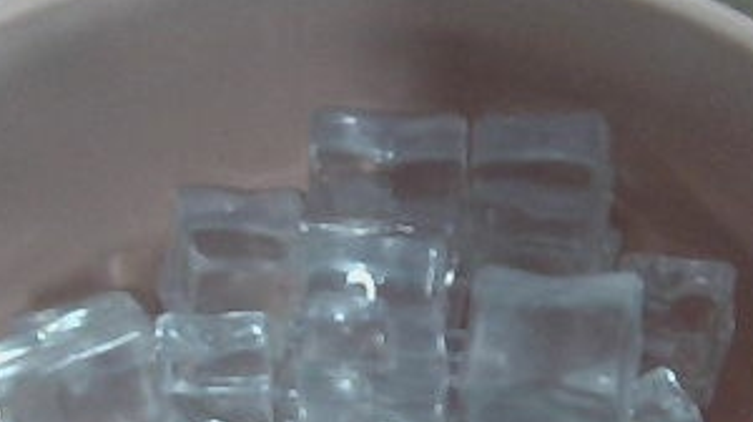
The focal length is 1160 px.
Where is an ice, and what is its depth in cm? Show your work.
Pixel: (555, 342)
Endpoints: (468, 358), (636, 364)
Apparent size = √((636 − 468)² + (364 − 358)²) = 168 px
Physical size ≈ 2.5 cm
Distance from the camera = focal length × physical size ÷ apparent size = 1160 × 2.5 ÷ 168 = 17.3 cm
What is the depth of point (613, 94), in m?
0.16
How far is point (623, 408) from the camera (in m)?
0.17
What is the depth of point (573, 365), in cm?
17.1
